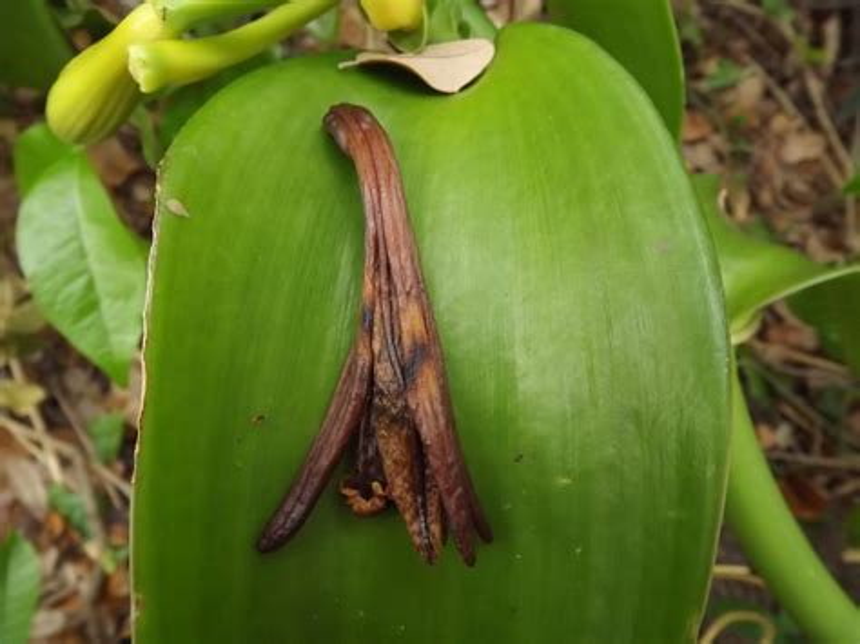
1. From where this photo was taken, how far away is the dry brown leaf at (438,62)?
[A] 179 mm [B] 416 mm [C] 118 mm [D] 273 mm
[D] 273 mm
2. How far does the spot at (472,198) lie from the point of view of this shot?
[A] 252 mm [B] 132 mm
[A] 252 mm
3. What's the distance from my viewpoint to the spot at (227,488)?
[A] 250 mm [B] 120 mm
[A] 250 mm
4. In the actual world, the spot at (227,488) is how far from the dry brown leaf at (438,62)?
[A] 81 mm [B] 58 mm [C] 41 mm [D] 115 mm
[A] 81 mm
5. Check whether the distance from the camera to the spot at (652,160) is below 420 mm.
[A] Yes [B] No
[A] Yes
